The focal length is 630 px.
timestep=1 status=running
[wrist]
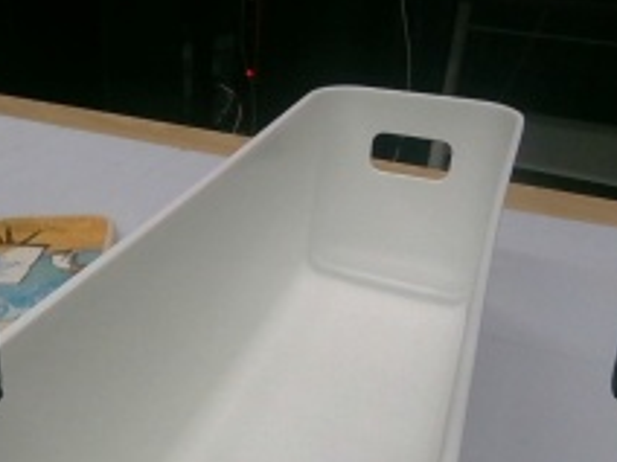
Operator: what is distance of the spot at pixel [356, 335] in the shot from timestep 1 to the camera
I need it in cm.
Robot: 30.0 centimeters
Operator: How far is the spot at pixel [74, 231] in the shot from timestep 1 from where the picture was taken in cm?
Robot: 34.7 centimeters
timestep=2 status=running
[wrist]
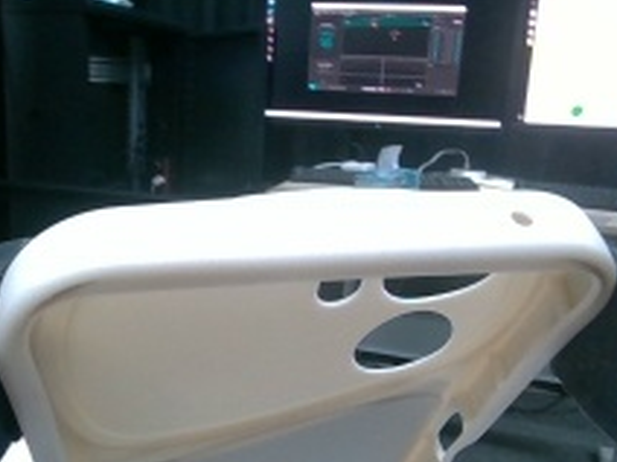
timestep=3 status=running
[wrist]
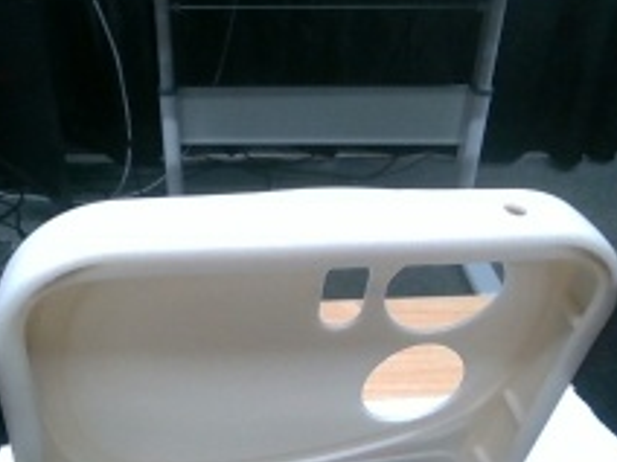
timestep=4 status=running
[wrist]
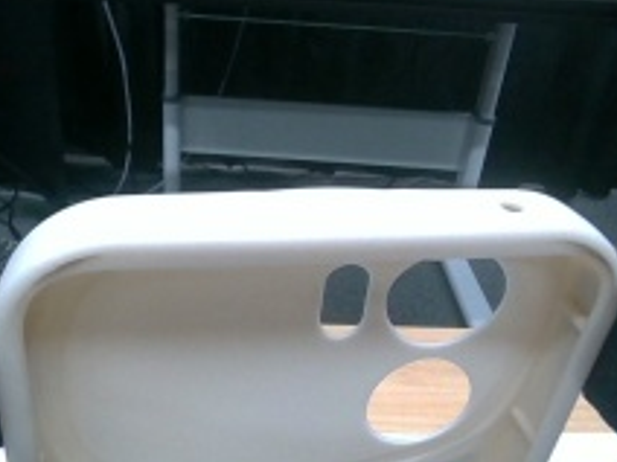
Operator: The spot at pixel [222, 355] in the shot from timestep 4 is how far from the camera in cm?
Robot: 8.5 centimeters
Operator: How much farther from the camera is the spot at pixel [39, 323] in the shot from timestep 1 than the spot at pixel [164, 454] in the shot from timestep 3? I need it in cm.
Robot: 5.0 centimeters
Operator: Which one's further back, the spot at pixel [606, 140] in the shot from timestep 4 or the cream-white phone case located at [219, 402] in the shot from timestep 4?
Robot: the spot at pixel [606, 140] in the shot from timestep 4
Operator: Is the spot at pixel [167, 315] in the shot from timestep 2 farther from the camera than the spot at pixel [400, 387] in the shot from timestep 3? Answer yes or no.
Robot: no
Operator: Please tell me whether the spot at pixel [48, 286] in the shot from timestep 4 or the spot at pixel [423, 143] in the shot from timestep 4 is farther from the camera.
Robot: the spot at pixel [423, 143] in the shot from timestep 4
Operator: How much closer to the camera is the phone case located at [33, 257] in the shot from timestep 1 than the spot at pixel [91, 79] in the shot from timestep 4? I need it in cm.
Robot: 127.9 centimeters
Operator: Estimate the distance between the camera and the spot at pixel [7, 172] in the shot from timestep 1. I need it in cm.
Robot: 44.4 centimeters
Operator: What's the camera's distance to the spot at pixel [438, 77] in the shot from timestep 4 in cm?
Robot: 165.2 centimeters
